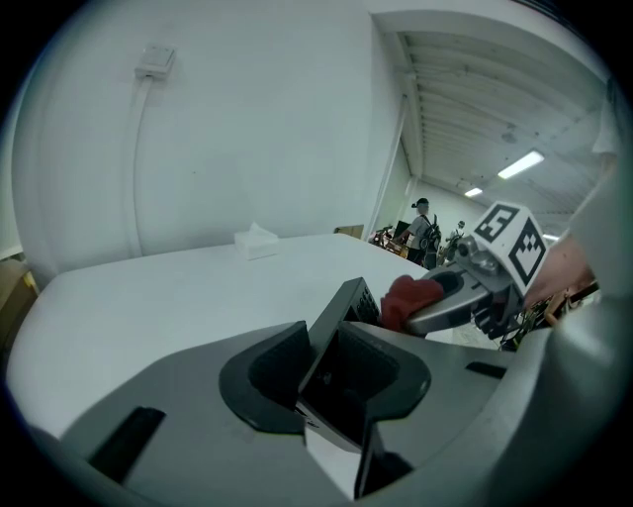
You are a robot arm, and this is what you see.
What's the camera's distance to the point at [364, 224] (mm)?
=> 1671
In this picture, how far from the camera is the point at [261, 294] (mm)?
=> 280
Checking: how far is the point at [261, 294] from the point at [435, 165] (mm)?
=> 4912
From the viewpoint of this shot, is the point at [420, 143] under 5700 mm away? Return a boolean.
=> true
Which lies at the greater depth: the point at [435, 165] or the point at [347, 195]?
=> point at [435, 165]
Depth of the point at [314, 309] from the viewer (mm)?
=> 279
